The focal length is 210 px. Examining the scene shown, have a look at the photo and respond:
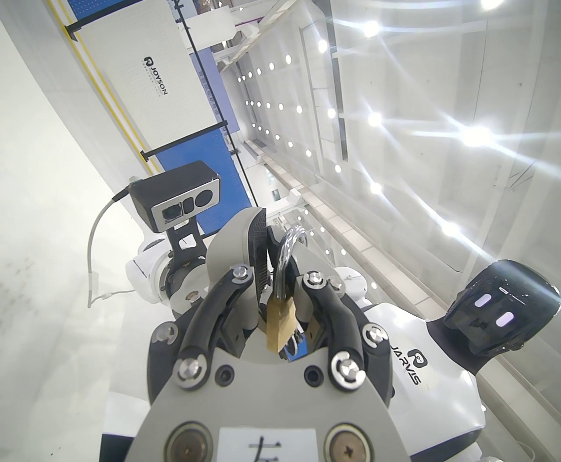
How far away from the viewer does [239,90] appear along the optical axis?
6.652 meters

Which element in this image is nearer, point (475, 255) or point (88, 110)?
point (88, 110)

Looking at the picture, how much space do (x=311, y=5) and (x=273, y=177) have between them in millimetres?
4071

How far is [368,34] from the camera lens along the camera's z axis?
9.896 ft

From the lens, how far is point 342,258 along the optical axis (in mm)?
5574

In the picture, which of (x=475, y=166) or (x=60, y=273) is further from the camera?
(x=475, y=166)

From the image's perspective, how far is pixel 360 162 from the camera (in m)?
4.407

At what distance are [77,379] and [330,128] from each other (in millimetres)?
5459

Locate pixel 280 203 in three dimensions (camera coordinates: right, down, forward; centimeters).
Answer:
(21.0, -79.8, 605.2)

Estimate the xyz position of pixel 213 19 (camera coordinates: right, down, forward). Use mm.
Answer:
(-1162, -4139, 3821)

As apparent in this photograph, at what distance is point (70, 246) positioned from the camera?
1.158 feet

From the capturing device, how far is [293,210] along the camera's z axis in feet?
21.359

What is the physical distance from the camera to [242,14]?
408.5 centimetres

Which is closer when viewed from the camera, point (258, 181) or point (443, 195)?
point (443, 195)

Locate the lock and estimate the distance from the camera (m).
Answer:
(280,321), 0.121 m

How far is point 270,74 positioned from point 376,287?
637.5 centimetres

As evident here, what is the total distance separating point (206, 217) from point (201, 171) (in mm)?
3442

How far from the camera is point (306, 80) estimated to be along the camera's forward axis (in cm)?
473.8
